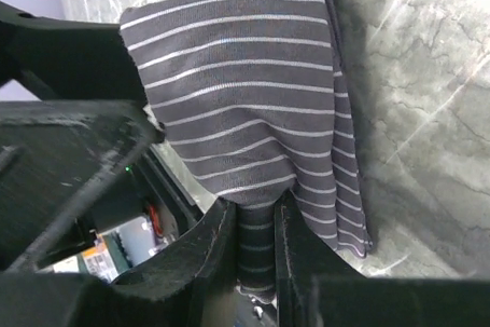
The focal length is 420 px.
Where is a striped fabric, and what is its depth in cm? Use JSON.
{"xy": [236, 56], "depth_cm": 11.9}
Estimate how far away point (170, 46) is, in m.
0.12
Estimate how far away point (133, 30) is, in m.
0.12
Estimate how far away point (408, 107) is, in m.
0.12
